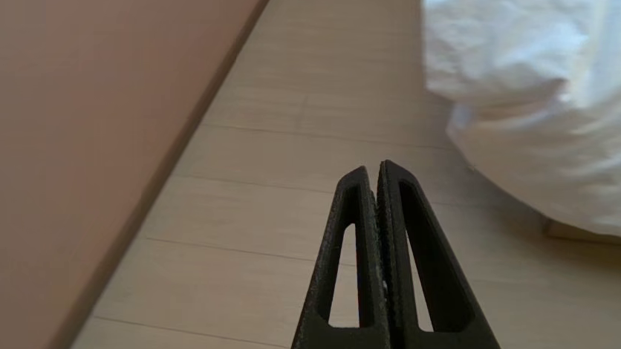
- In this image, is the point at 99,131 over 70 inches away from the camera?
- No.
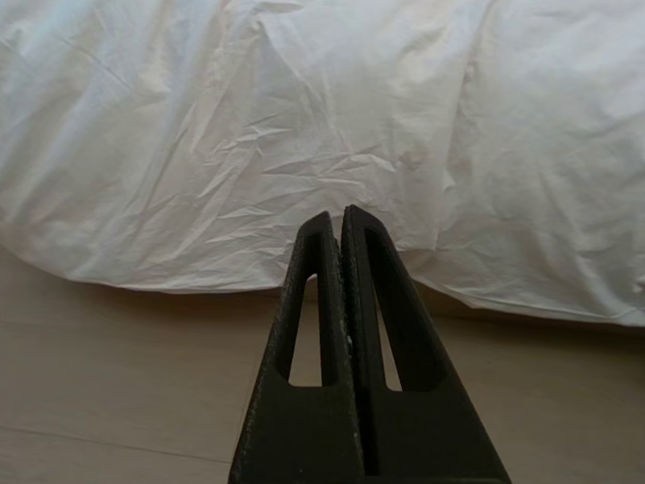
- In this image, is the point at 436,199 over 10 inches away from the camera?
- Yes.
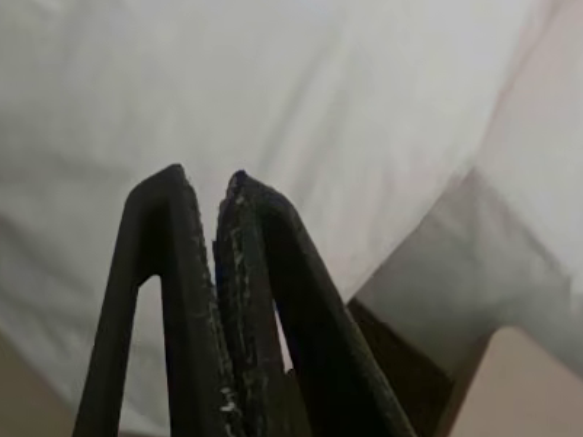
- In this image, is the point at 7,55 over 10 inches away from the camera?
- Yes.
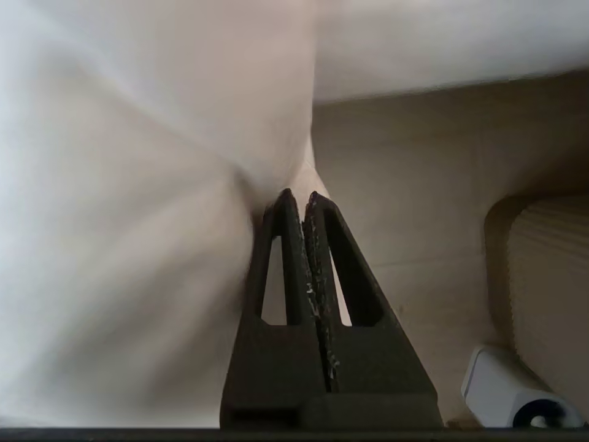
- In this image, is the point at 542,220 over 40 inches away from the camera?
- No.
